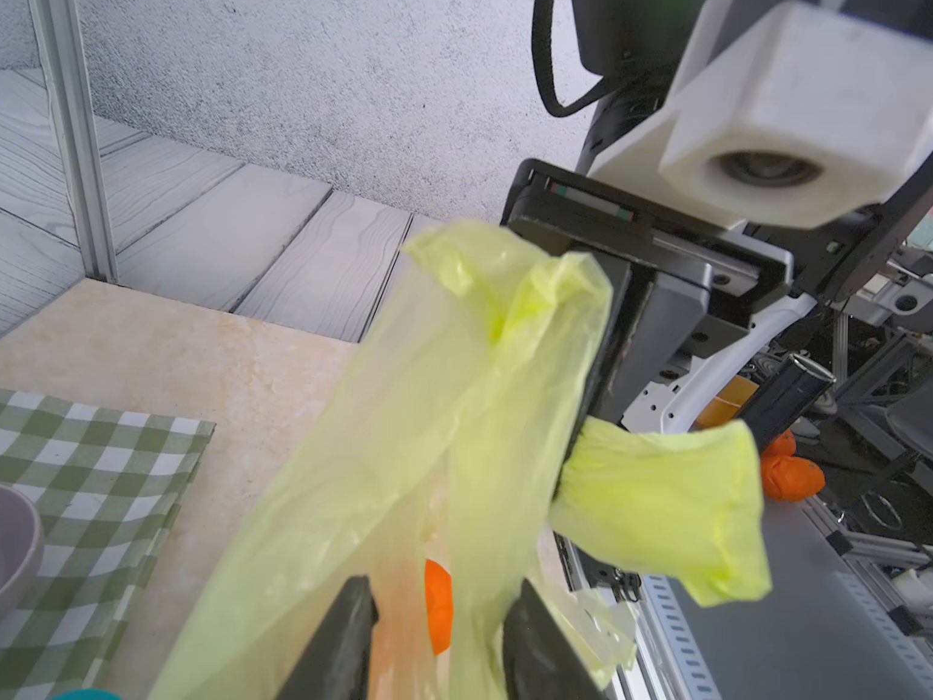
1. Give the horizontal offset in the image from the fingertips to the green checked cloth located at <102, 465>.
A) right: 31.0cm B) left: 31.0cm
B)
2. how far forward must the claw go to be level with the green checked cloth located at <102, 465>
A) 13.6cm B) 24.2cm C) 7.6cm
B)
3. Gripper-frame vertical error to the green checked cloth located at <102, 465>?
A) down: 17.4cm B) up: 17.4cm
A)
